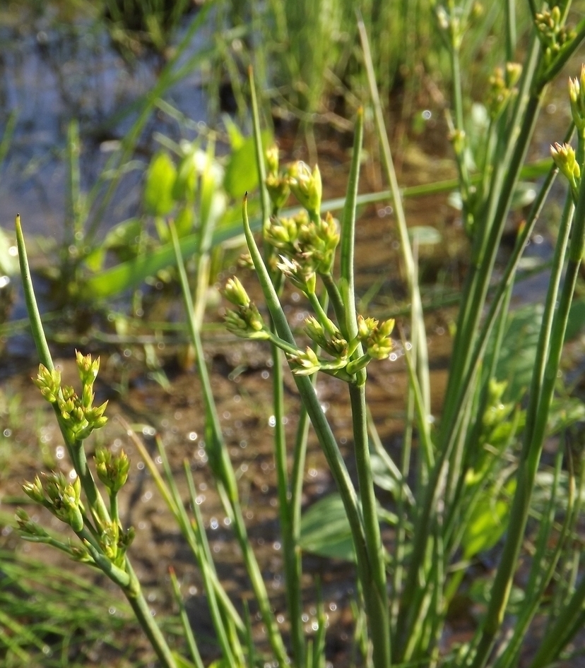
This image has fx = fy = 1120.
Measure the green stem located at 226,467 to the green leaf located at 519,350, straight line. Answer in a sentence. The actual distance between the green stem located at 226,467 and the green leaf located at 519,350 is close to 8.1 centimetres.
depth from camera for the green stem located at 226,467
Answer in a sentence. The green stem located at 226,467 has a depth from the camera of 18.0 centimetres.
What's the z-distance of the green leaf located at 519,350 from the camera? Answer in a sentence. Relative to the camera, the green leaf located at 519,350 sits at a depth of 23.4 centimetres.
